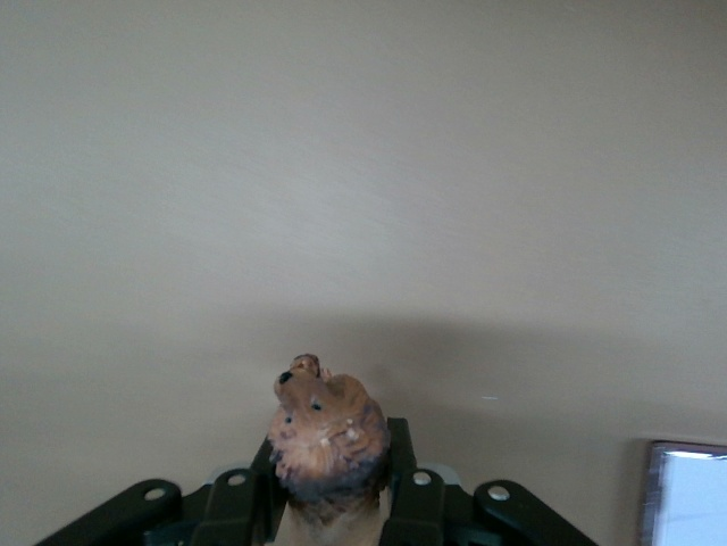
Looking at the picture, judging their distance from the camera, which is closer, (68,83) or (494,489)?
(494,489)

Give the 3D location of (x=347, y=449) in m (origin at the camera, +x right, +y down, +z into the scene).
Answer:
(-0.005, 0.042, 0.108)

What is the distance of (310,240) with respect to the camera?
249 mm

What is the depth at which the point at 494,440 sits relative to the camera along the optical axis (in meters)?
0.253

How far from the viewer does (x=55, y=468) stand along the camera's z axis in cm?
25.4

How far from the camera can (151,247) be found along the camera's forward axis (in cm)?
24.9

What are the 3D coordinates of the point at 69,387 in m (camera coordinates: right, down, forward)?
(-0.172, 0.063, 0.252)

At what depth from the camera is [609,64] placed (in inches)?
9.60

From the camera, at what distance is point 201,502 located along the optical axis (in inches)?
4.45

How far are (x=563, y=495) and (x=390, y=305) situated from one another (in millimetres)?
150

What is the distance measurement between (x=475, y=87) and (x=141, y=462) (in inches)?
11.31

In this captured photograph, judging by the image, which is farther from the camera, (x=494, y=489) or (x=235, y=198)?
(x=235, y=198)

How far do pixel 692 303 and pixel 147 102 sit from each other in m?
0.330

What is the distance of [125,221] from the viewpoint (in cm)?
24.9

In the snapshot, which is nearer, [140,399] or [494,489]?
[494,489]

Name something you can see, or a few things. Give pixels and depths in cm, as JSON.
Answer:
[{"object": "lion", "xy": [327, 438], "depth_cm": 10.8}]

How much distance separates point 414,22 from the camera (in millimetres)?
244

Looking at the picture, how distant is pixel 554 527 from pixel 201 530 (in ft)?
0.249
